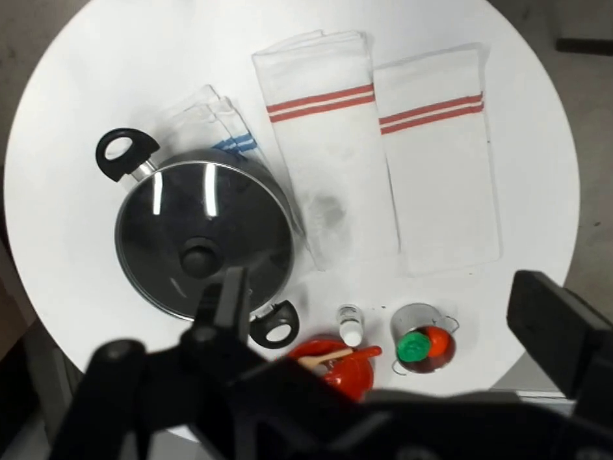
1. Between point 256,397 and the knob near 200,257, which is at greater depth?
knob near 200,257
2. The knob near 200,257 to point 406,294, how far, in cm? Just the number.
36.1
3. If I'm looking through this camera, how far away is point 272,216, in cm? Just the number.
62.4
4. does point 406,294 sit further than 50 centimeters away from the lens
yes
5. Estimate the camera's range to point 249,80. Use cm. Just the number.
66.0
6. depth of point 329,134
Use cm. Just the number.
68.7
